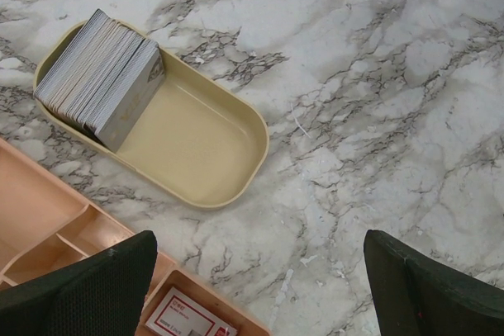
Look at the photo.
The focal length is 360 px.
Approach-axis distance from fingertips to the tan oval dish at (195,147), please. Answer in cm.
16.8
Which way must you shift to be aligned with the tan oval dish at (195,147): left or right?
left
